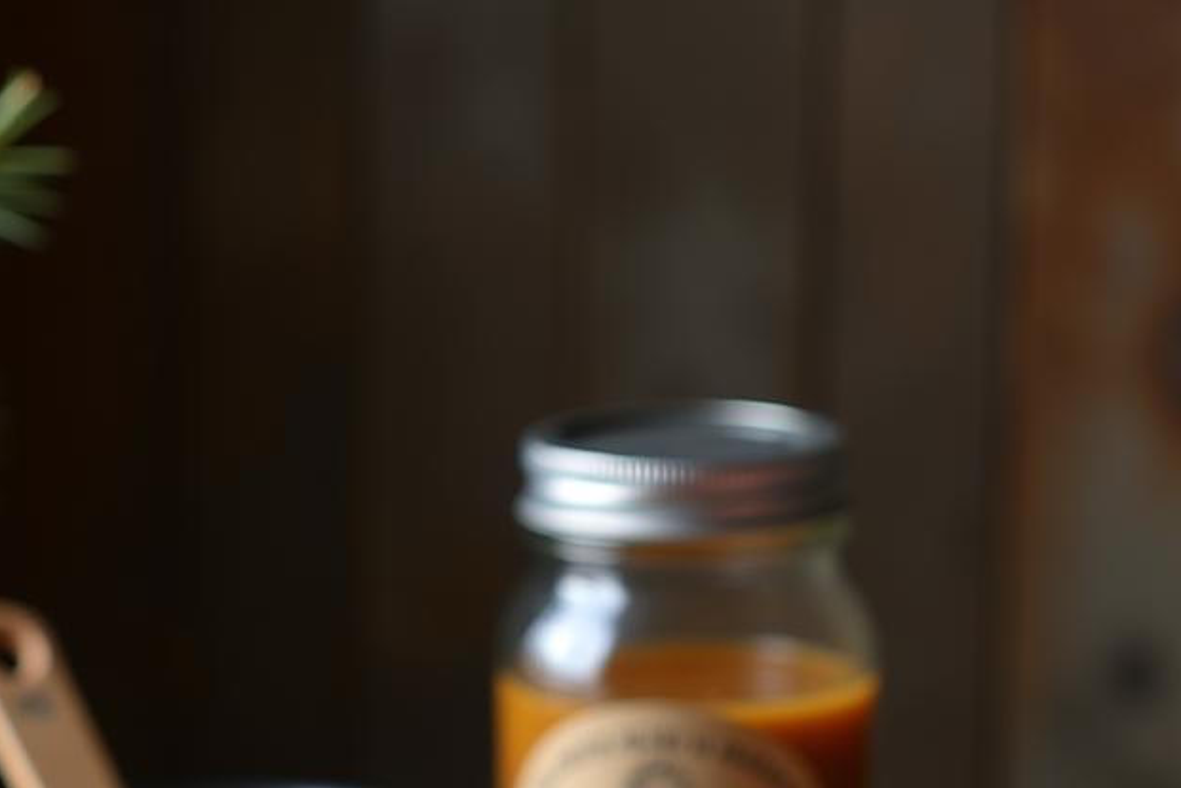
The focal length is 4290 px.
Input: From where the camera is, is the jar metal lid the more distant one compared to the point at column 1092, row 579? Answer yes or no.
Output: No
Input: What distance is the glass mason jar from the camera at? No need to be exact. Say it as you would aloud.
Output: Ninety centimetres
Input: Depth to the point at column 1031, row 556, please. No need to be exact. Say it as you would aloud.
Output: One hundred thirty-six centimetres
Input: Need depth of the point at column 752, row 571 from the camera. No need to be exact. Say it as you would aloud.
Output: Ninety-three centimetres
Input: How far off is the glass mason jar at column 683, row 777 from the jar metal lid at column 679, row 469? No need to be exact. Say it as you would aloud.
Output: Seven centimetres
